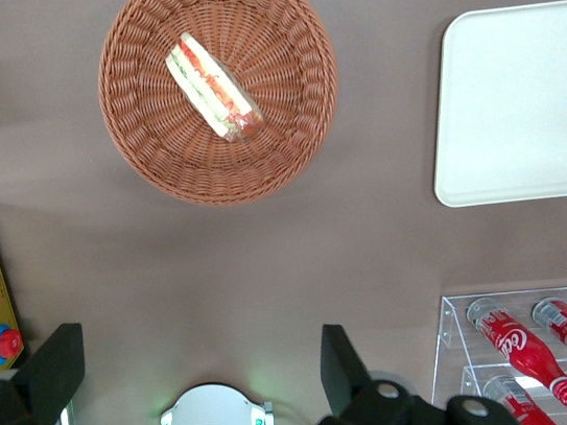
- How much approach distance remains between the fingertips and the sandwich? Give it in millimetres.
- 316 mm
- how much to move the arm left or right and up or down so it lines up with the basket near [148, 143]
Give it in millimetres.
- left 104 mm, then up 64 mm
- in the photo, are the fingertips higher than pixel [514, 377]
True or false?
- true
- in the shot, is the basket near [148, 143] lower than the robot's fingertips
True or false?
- false
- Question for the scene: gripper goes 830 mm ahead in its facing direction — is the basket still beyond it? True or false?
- false
